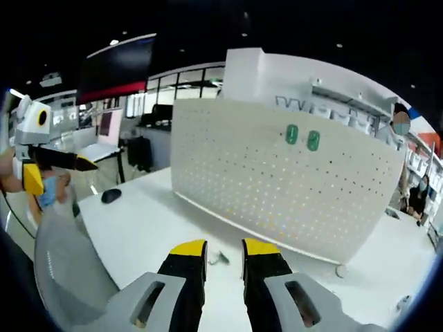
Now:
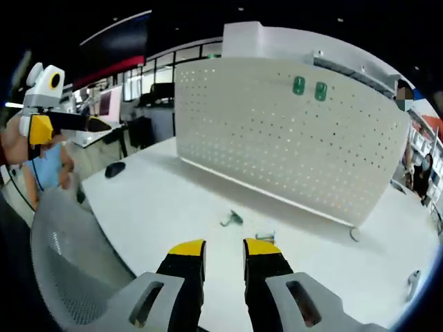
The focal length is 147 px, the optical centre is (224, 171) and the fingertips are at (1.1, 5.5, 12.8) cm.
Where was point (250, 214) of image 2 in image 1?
[236, 255]
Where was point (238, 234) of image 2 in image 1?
[225, 273]
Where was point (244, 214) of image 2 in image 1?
[231, 255]
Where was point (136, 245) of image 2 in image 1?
[130, 275]
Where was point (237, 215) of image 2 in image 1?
[224, 256]
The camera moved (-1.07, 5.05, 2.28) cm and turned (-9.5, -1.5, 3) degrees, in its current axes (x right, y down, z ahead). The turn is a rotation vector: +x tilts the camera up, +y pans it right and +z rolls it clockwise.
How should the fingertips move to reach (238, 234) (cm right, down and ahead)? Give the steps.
In image 1: (225, 273)
Lens distortion: too large to triangulate
Estimated depth ≈ 30.2 cm
Right of the camera ≈ 3.2 cm
Down from the camera ≈ 14.0 cm
From the fingertips = (right, down, depth) − fingertips = (3.2, 14.0, 30.2) − (1.1, 5.5, 12.8) = (2.1, 8.5, 17.4) cm
Is that point where the fingertips would close? no
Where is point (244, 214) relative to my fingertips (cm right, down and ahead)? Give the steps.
In image 1: (231, 255)
Lens distortion: too large to triangulate
Estimated depth ≈ 35.5 cm
Right of the camera ≈ 5.2 cm
Down from the camera ≈ 10.9 cm
From the fingertips = (right, down, depth) − fingertips = (5.2, 10.9, 35.5) − (1.1, 5.5, 12.8) = (4.1, 5.4, 22.7) cm
Is that point where the fingertips would close? no
